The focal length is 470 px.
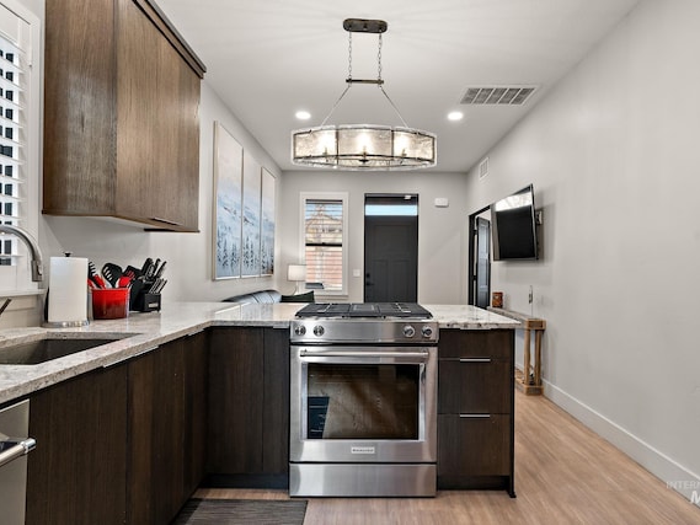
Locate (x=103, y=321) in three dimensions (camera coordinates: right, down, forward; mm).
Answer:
(-1137, 273, 2192)

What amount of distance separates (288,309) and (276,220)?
439cm

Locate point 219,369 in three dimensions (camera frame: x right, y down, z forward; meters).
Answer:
(-0.65, 0.54, 2.36)

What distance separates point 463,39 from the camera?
324 cm

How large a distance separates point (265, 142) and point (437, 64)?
9.42ft

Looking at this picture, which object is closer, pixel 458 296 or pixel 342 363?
pixel 342 363

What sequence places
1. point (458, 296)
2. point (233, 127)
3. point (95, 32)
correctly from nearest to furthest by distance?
point (95, 32)
point (233, 127)
point (458, 296)

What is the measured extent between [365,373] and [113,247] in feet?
5.18

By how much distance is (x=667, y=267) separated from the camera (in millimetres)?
2486

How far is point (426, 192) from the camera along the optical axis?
24.7 feet

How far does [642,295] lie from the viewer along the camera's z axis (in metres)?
2.72

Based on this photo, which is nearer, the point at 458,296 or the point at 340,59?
the point at 340,59

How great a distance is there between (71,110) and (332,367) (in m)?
1.61

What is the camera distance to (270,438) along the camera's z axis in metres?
2.37

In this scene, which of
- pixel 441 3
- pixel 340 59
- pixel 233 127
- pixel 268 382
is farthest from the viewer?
pixel 233 127

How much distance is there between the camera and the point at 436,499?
2314mm

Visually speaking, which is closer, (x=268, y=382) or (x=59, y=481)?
(x=59, y=481)

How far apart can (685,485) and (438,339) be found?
4.67 ft

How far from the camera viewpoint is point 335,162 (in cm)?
325

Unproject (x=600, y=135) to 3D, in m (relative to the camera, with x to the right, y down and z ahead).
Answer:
(1.76, -0.89, 3.24)

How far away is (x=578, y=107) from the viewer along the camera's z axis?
11.8 ft

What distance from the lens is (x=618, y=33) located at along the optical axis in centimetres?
300

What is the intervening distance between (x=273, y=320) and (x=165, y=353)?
605 millimetres
